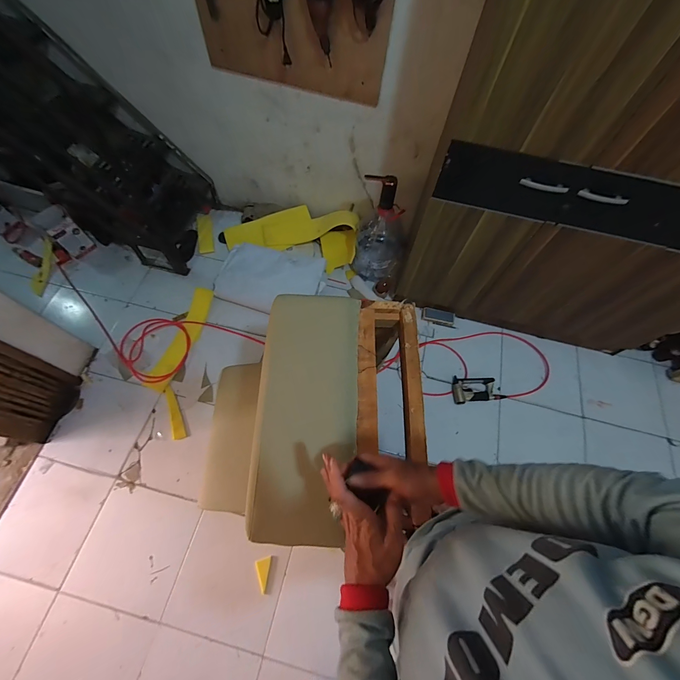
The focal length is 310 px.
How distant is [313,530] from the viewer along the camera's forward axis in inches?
23.64

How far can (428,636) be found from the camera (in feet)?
0.964

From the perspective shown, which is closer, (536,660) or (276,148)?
(536,660)

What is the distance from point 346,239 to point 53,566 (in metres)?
1.919

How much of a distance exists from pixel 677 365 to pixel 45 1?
3.189 metres

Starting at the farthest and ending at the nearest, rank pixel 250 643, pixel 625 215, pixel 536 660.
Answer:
1. pixel 250 643
2. pixel 625 215
3. pixel 536 660

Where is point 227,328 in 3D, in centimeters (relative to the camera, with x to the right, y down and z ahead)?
(-58.8, -6.1, 160.9)

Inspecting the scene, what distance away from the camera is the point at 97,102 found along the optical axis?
1555 mm

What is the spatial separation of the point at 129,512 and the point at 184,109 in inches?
71.82

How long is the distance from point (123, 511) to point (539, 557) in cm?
152.2

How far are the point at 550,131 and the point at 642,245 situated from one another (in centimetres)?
54.2

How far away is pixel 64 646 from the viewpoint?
3.451ft

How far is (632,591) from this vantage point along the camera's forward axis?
174 millimetres

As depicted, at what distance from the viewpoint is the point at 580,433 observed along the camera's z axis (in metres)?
1.433

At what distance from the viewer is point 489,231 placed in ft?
3.751

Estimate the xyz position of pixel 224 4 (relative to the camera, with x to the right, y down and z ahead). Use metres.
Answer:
(-0.411, -1.192, 1.124)

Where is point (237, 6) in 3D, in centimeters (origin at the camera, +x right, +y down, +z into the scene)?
(-35.9, -117.1, 111.1)

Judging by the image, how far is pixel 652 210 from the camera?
3.092 feet

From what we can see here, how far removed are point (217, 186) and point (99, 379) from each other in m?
1.239

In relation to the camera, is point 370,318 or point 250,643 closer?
point 370,318

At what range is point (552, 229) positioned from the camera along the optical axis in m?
1.067

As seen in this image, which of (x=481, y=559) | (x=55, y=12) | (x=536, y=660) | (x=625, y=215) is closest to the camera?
(x=536, y=660)

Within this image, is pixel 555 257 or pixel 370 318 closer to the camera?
pixel 370 318
